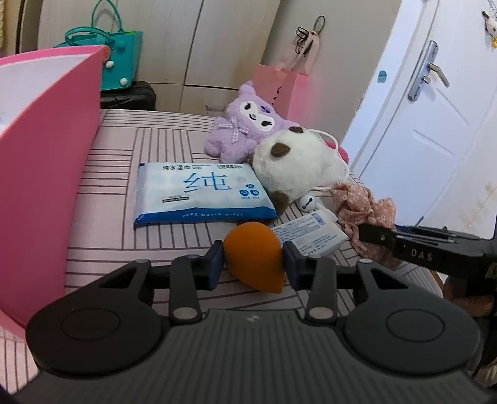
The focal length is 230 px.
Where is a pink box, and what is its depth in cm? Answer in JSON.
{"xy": [62, 129], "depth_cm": 12.1}
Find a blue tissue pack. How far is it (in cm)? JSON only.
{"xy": [173, 192], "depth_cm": 19.3}
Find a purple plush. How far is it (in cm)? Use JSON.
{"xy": [251, 119], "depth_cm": 26.4}
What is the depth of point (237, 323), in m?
0.056
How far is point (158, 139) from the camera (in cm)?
27.2
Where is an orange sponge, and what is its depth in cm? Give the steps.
Location: (252, 249)
Edge pixels: (250, 222), (256, 289)
Size in pixels = sqrt((256 - 250)^2 + (289 - 222)^2) = 67 px
Physical size: about 4.5 cm
Distance = focal length * physical size / size in pixels = 230 * 4.5 / 67 = 15.4 cm
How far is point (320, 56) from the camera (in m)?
0.654
